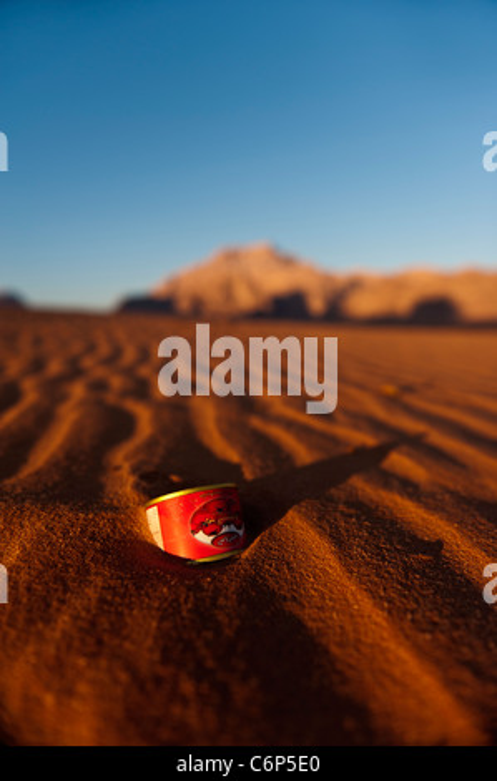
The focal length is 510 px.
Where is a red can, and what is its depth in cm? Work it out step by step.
Pixel: (198, 522)
Endpoints: (147, 519), (243, 525)
Span in pixels = sqrt((243 - 147)^2 + (525 - 519)^2) = 96 px
Physical span: about 6.7 cm
Depth = focal length * physical span / span in pixels = 510 * 6.7 / 96 = 35.6 cm
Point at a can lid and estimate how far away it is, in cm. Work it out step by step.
Pixel: (190, 491)
Endpoints: (147, 502), (233, 482)
Span in pixels = sqrt((233 - 147)^2 + (502 - 482)^2) = 88 px
Physical span: about 6.2 cm
Depth = focal length * physical span / span in pixels = 510 * 6.2 / 88 = 35.9 cm
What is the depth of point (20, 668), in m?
0.322
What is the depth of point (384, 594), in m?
0.343
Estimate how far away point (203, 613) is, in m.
0.335
